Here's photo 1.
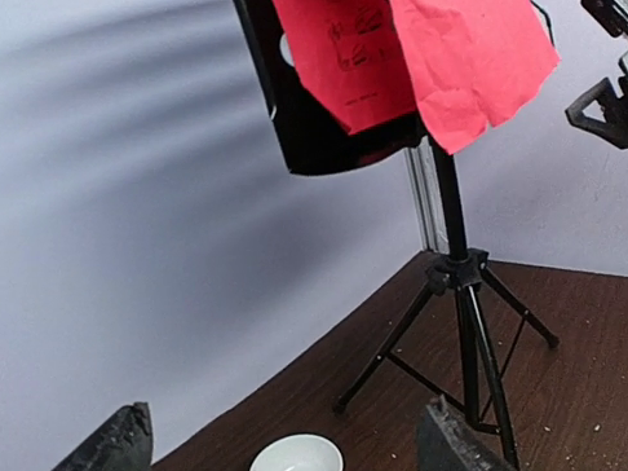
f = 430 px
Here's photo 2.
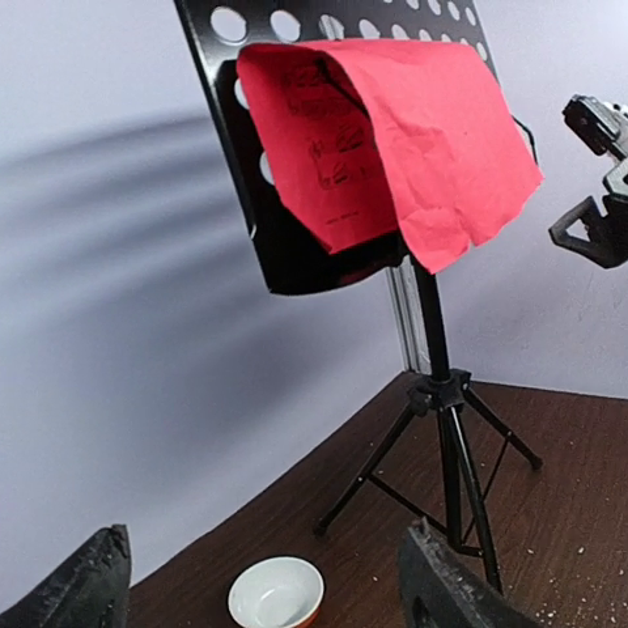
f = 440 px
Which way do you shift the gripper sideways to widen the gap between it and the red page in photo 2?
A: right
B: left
B: left
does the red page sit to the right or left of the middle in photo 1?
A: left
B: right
B: right
